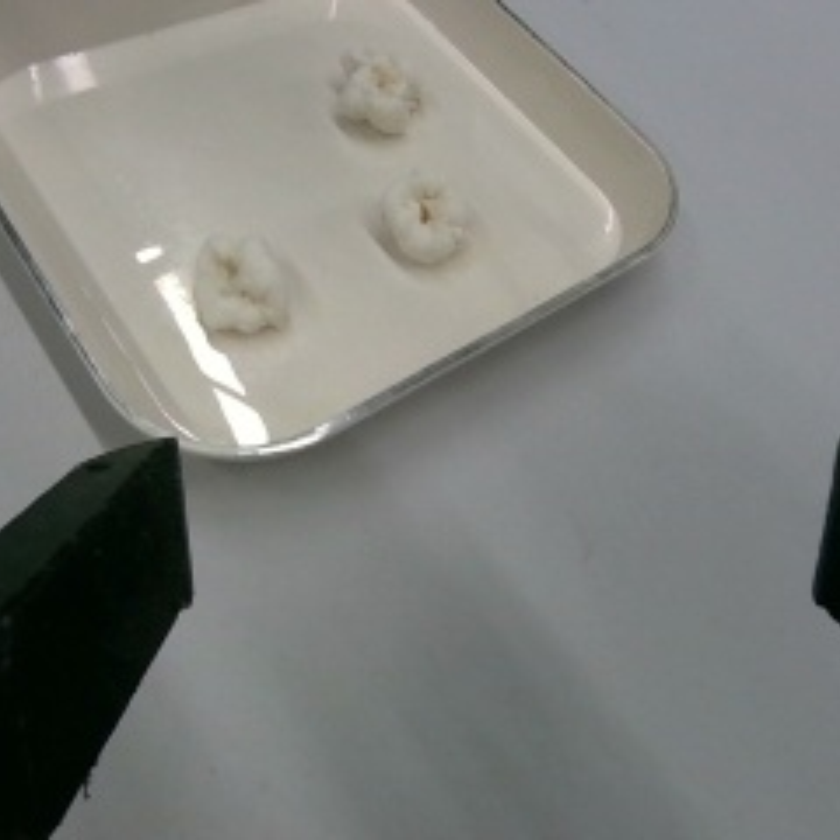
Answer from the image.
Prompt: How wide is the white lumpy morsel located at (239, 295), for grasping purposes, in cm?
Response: 2.1 centimetres

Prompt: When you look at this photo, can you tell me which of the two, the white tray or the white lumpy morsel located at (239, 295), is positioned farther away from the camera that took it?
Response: the white tray

